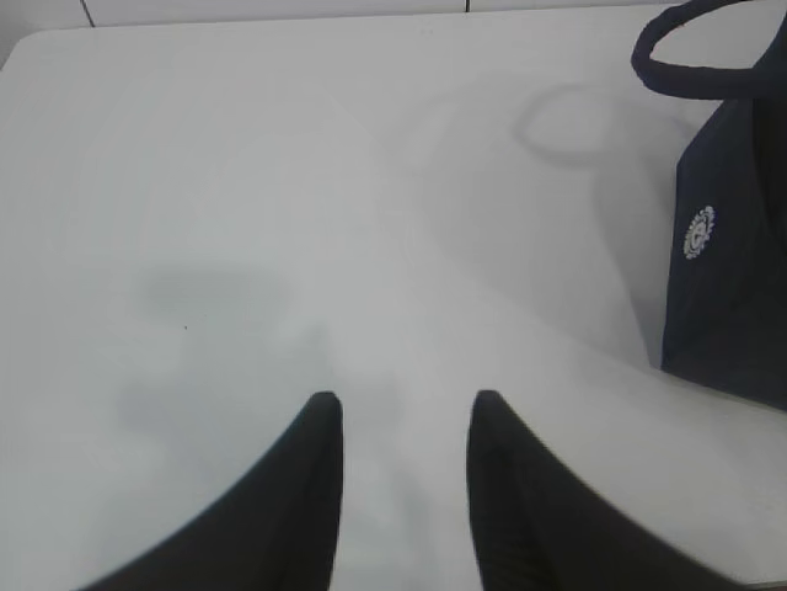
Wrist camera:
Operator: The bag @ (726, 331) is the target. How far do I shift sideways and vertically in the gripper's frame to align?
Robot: 0.157 m right, 0.058 m down.
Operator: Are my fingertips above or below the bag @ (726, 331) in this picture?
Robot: Below.
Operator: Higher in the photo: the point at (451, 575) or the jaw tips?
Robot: The jaw tips.
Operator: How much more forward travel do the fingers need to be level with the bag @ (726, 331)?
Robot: Approximately 0.165 m.
